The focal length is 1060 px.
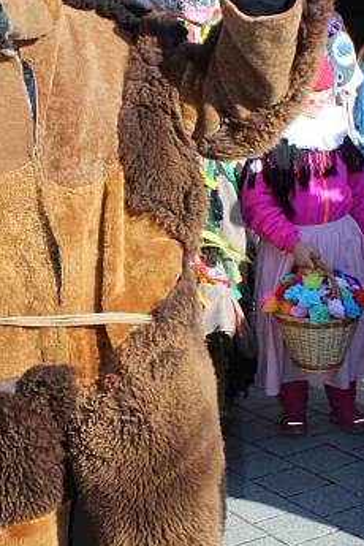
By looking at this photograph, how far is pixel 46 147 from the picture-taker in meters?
2.25

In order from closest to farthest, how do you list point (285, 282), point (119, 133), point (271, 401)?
1. point (119, 133)
2. point (285, 282)
3. point (271, 401)

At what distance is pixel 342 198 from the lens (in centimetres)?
460

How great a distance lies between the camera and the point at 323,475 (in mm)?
4324

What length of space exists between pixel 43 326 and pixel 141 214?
0.33 meters

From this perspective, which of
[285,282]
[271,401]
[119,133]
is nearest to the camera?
[119,133]

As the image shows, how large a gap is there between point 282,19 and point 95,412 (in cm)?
92

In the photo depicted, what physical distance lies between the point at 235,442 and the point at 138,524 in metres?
2.39

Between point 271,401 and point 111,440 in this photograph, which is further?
point 271,401

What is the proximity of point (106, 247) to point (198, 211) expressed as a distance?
0.74 feet

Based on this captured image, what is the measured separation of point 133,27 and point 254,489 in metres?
2.35

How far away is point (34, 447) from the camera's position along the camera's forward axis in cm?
231

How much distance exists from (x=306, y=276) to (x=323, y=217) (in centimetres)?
33

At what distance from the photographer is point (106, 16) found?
7.86 ft

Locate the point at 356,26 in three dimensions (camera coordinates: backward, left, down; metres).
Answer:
(-13.17, -2.14, -3.04)

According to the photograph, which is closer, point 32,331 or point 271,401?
point 32,331

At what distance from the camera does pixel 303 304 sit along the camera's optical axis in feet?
14.3

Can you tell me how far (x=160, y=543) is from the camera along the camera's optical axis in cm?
235

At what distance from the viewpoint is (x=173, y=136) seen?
7.54ft

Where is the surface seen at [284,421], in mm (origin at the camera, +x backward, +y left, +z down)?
(-4777, -450, 661)

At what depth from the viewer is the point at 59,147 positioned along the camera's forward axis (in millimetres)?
2247

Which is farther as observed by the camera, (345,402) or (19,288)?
(345,402)

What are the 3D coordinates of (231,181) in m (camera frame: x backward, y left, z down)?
(-4.57, -0.21, -0.40)
